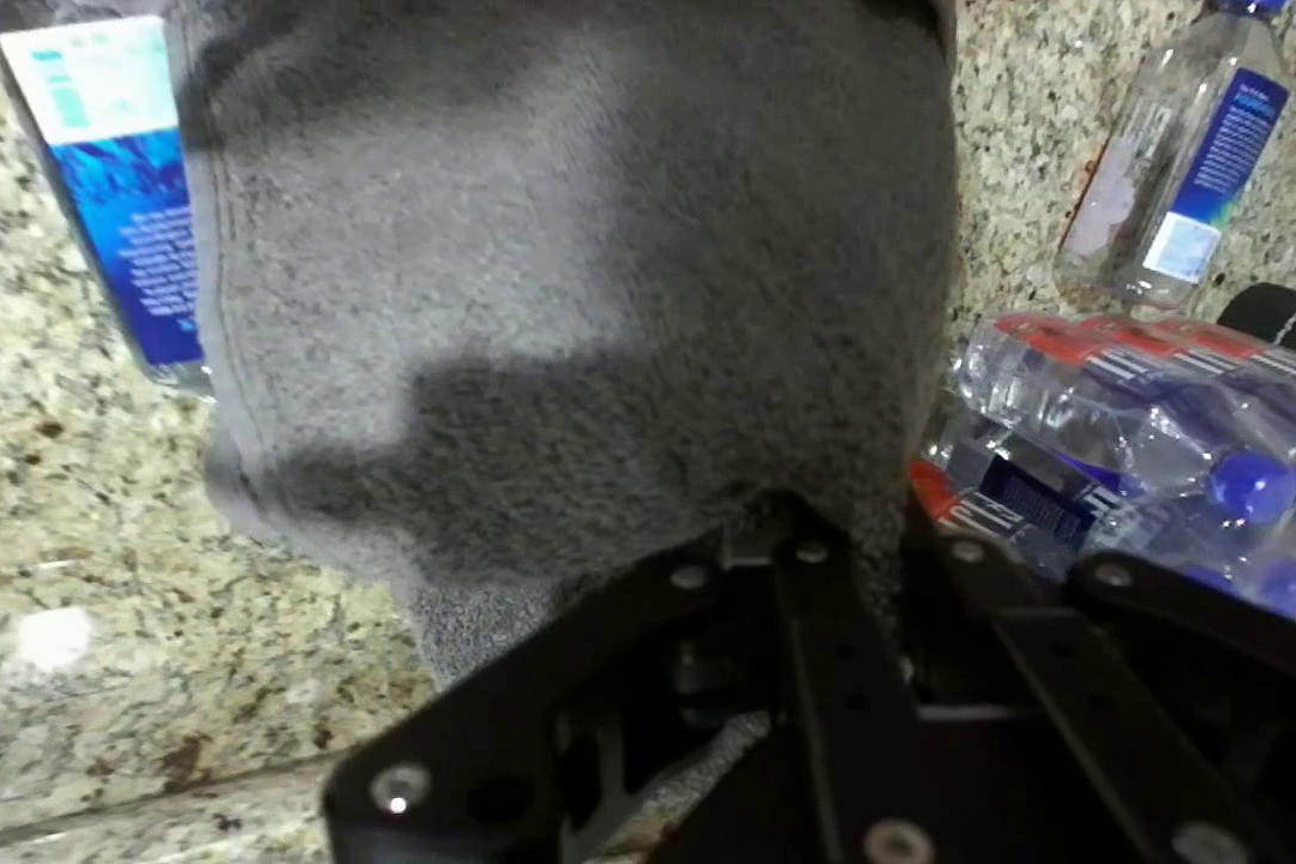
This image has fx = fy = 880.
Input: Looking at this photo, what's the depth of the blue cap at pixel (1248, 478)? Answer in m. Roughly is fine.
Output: 0.39 m
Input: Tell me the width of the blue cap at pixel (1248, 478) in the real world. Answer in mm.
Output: 39 mm
